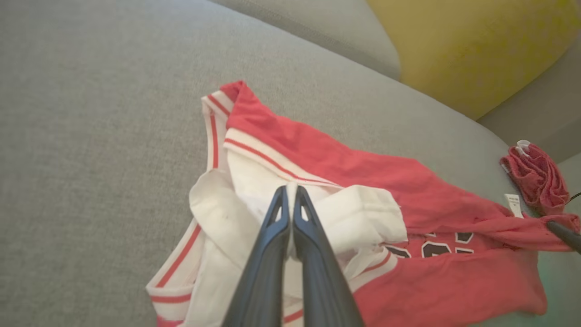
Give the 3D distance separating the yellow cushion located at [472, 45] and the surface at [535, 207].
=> 41.7 centimetres
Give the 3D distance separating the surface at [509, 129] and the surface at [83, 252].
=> 99.2 centimetres
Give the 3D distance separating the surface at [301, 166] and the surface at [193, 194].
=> 8.1 centimetres
